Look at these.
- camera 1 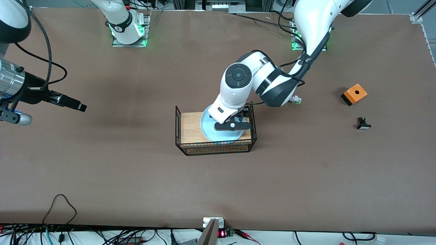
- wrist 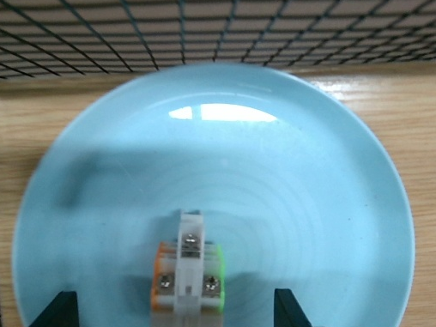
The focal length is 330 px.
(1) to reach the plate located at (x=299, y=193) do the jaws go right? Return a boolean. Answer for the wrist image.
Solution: True
